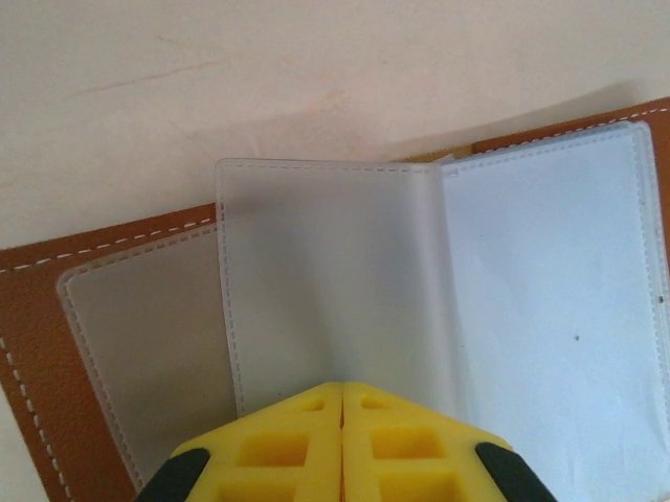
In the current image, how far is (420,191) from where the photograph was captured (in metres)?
0.086

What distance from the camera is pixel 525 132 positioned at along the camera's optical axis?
0.101 metres

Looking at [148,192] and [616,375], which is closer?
[148,192]

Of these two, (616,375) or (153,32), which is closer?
(153,32)

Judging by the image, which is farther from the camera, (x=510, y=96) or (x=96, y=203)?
(x=510, y=96)

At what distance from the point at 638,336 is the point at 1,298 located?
14.1 centimetres

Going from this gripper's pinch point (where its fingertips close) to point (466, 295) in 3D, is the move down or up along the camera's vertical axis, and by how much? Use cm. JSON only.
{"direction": "up", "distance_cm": 2.5}

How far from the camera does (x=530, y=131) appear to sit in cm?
10.1

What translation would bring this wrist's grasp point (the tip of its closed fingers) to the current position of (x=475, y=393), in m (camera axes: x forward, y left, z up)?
(0.003, -0.031, 0.001)

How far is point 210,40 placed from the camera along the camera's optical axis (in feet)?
0.268

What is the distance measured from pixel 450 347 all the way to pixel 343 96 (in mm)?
61

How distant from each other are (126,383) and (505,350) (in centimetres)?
8.3

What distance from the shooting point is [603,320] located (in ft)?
0.331

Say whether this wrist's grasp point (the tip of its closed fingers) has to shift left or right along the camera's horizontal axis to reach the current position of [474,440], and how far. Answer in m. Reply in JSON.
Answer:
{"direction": "right", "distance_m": 0.020}

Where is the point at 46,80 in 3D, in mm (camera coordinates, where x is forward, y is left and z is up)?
(75, 53, 31)

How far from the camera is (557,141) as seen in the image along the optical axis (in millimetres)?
93

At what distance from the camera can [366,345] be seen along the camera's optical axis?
0.089 m

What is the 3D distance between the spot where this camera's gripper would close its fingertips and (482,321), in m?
0.037

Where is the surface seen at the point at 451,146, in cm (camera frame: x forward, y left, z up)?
(9.7, -2.7, 2.4)

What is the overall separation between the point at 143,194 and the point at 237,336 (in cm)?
3.4

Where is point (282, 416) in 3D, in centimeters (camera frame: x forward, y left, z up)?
(7.4, 1.0, -3.0)

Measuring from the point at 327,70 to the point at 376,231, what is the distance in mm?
36

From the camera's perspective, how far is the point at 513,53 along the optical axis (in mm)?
99

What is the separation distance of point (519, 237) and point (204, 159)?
7.1 centimetres

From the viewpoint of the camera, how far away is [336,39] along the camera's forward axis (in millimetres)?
88
